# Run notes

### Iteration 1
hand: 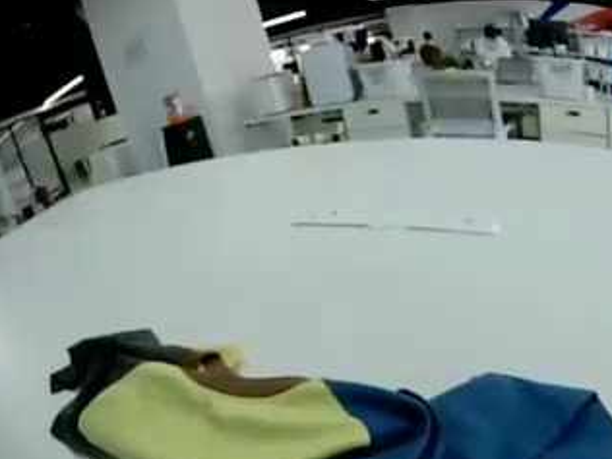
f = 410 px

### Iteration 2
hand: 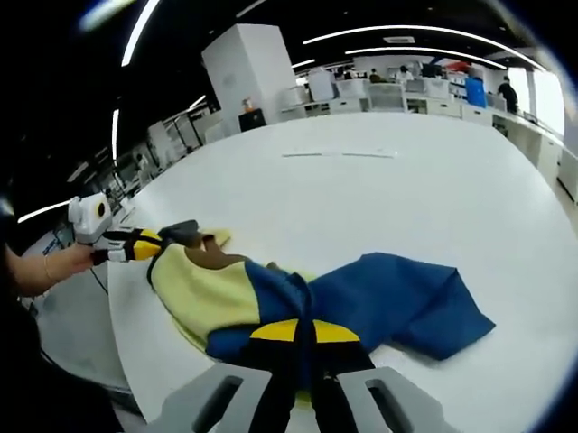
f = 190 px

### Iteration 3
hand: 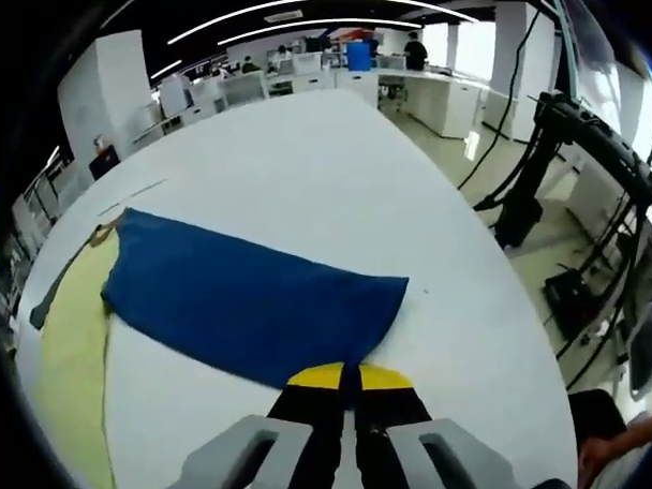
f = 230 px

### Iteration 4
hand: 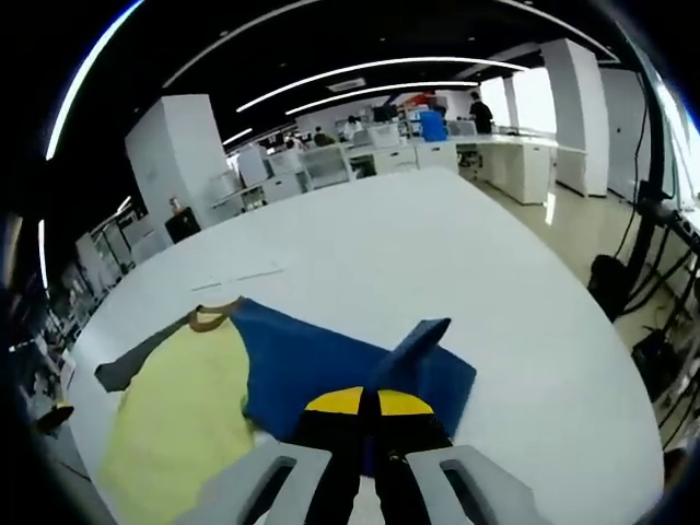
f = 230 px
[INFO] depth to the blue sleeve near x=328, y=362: 209 mm
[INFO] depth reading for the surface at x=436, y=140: 1892 mm
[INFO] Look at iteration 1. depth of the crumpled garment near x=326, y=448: 175 mm
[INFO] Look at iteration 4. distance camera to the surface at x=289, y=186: 2103 mm
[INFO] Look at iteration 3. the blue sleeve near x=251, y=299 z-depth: 149 mm
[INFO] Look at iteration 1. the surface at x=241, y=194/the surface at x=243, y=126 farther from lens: The surface at x=243, y=126
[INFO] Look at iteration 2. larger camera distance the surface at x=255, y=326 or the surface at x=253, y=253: The surface at x=253, y=253
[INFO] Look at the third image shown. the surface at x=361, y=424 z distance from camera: 58 mm
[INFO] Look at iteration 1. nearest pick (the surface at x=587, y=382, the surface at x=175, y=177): The surface at x=587, y=382
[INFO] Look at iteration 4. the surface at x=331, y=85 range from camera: 4323 mm
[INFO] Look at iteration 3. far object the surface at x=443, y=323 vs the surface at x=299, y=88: The surface at x=299, y=88
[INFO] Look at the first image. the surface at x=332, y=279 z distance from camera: 432 mm
